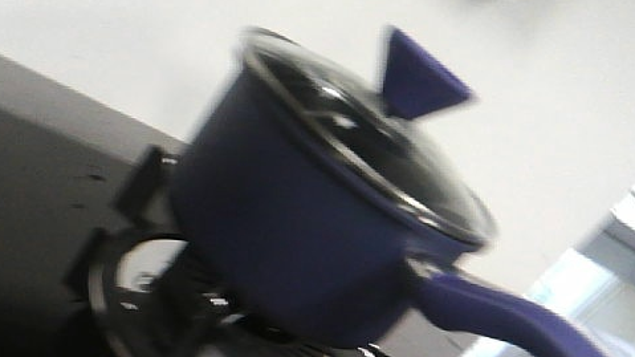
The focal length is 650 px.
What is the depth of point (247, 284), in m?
0.303
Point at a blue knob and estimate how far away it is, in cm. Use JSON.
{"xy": [419, 80], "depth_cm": 32.2}
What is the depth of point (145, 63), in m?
0.546
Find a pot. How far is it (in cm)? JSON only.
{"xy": [301, 234], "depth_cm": 28.8}
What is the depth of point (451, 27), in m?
0.624
